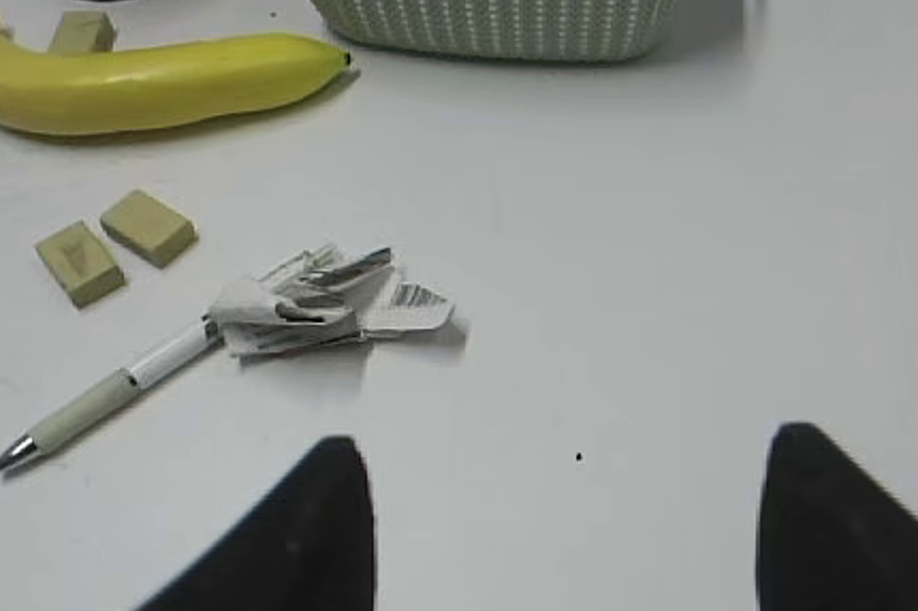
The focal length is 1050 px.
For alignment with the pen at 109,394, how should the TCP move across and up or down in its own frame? left by 16.5 cm; down by 12.0 cm
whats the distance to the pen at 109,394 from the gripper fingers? about 31.6 cm
